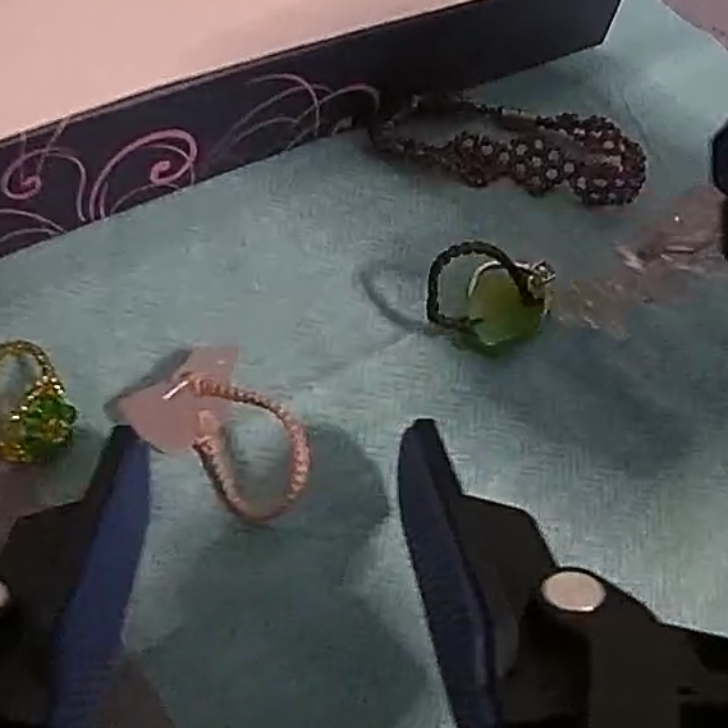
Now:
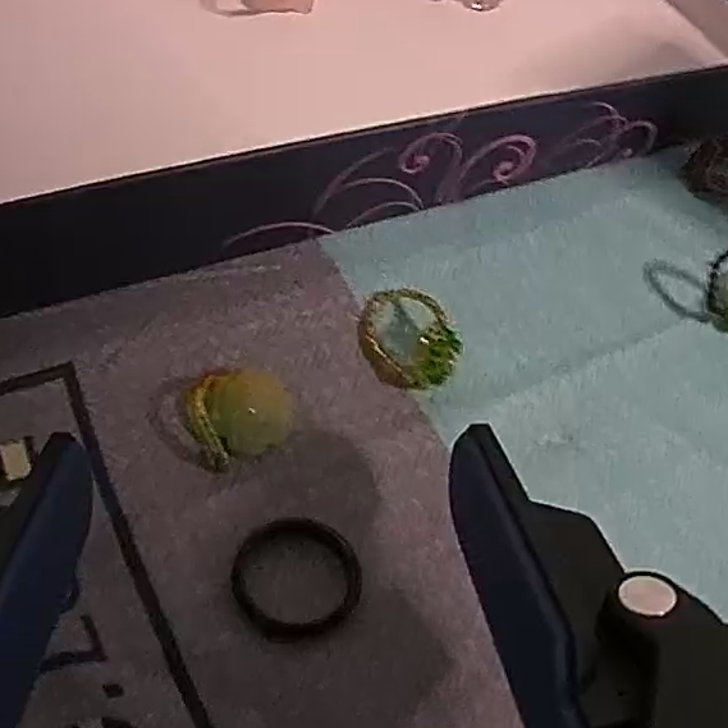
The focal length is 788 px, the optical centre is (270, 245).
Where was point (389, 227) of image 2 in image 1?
[23, 259]
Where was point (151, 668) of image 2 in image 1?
out of view
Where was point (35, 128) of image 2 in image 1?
out of view
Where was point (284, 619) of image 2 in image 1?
out of view
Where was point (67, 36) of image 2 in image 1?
out of view
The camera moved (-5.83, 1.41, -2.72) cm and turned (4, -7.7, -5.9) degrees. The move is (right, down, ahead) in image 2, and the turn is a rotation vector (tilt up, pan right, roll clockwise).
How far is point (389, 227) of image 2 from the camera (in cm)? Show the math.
Same point in image 1: (23, 259)
Lens distortion: too large to triangulate
Depth: about 18.9 cm
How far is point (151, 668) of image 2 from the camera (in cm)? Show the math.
Same point in image 1: out of view, so can't triangulate
Depth: about 11.5 cm
